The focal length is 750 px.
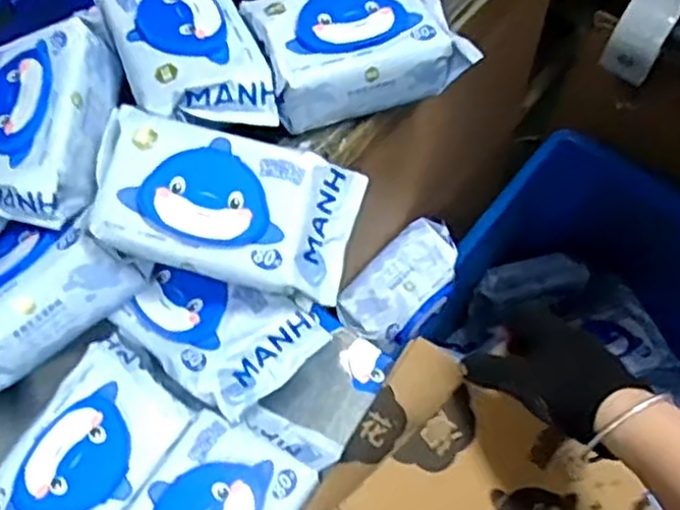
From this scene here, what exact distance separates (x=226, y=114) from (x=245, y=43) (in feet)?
0.229

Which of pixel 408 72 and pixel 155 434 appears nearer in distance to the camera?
pixel 155 434

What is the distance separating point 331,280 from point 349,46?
0.662ft

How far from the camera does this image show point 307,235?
0.586 m

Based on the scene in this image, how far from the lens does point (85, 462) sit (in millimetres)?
554

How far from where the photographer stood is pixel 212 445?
1.871ft

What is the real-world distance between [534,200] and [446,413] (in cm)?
88.7

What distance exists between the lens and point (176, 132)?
1.906 feet

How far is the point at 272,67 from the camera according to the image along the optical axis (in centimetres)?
63.6

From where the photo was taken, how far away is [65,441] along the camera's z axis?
1.831 ft

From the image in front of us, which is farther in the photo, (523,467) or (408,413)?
(408,413)

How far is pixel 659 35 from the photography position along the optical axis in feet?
2.186

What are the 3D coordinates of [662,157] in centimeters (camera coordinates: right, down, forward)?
(55.8, -16.9, 130.8)

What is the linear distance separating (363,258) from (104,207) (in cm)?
41.2

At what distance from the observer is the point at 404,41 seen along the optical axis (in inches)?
25.91

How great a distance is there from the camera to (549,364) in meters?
0.483

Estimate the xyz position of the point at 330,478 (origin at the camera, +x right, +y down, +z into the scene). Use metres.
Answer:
(-0.008, 0.179, 0.590)

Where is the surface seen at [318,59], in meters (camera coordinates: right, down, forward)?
(-0.019, -0.166, 0.640)

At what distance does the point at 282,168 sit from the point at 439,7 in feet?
0.952

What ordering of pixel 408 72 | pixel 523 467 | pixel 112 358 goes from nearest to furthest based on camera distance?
pixel 523 467
pixel 112 358
pixel 408 72

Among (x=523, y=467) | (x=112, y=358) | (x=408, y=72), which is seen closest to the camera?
(x=523, y=467)

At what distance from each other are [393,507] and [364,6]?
42.8 centimetres

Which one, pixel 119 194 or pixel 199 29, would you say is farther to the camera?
pixel 199 29
